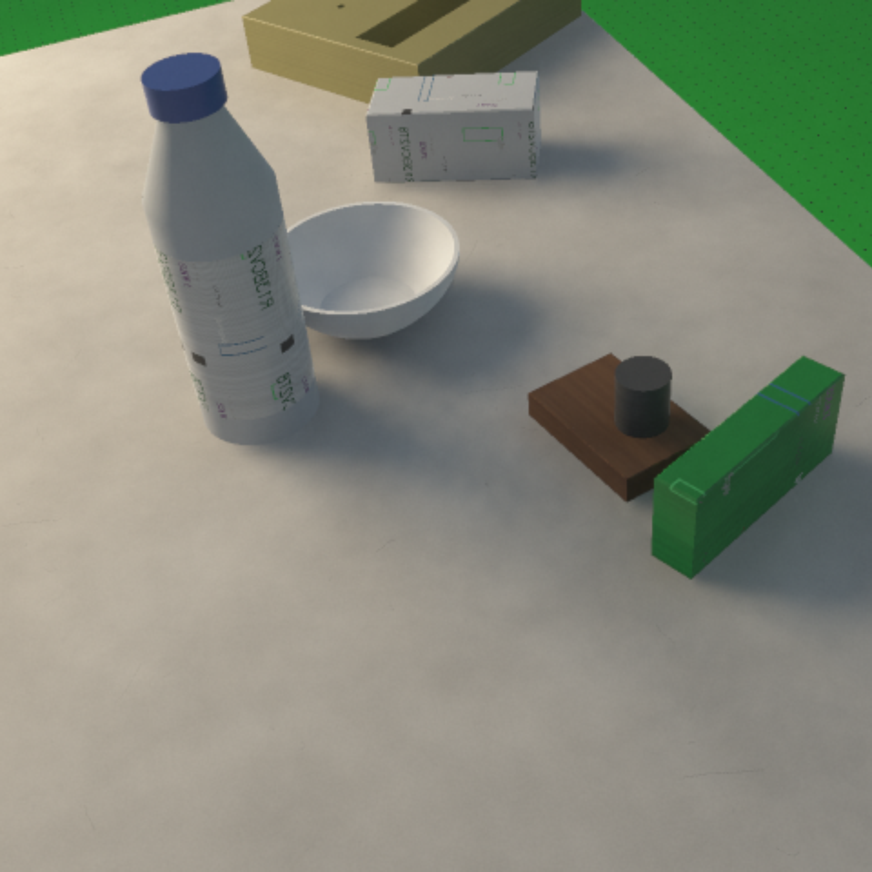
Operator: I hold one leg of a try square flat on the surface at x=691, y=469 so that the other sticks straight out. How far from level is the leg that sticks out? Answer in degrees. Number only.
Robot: 90
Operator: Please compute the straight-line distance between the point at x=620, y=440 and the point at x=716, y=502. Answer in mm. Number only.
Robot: 65
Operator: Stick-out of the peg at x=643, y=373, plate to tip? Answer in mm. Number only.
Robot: 25
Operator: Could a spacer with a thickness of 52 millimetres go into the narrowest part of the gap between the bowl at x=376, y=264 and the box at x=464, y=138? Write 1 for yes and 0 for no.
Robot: 1
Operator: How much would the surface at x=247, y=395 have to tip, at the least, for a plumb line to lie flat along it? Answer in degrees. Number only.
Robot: 0
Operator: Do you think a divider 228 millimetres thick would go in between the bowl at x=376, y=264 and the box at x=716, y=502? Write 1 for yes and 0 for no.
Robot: 0
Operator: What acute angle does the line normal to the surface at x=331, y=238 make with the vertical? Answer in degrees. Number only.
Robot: 59
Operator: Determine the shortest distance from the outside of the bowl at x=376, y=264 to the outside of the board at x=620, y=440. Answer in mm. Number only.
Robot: 67
